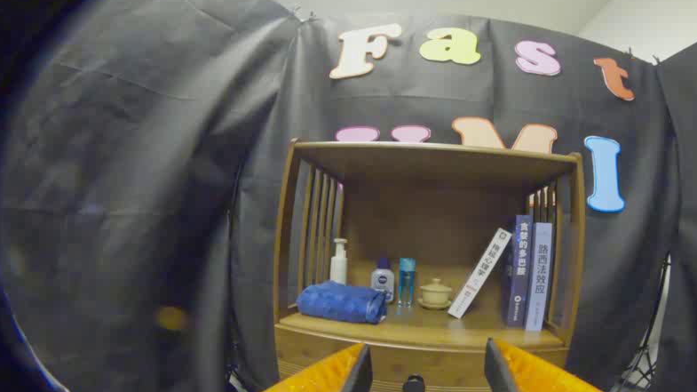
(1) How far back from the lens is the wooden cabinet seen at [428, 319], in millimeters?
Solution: 555 millimeters.
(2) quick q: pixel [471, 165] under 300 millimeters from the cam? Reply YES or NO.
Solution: NO.
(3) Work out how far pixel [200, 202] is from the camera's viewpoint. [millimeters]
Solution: 809 millimeters.
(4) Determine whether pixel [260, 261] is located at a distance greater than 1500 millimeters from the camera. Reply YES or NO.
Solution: NO.
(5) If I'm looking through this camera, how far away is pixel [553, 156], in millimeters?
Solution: 423 millimeters.
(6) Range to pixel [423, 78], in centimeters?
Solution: 94.0 centimeters.
